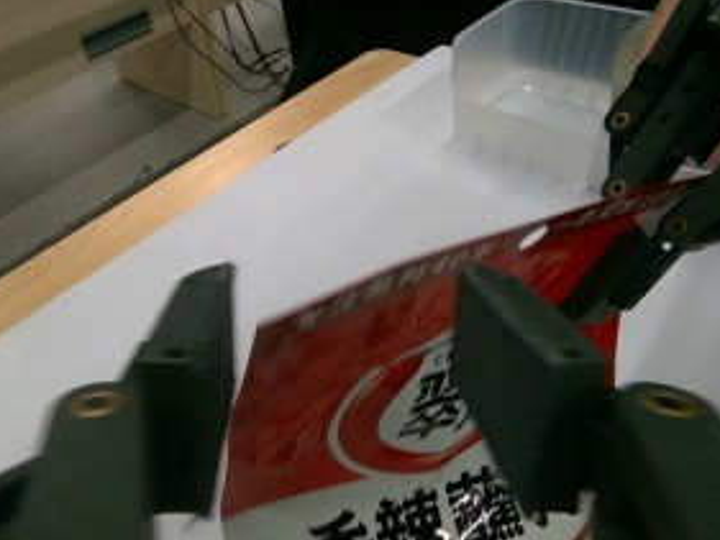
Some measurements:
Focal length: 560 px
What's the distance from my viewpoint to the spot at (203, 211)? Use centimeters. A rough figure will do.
47 cm
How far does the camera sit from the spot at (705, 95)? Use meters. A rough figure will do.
0.18 m
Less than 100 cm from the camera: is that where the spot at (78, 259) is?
yep
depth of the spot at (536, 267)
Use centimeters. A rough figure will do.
18 cm
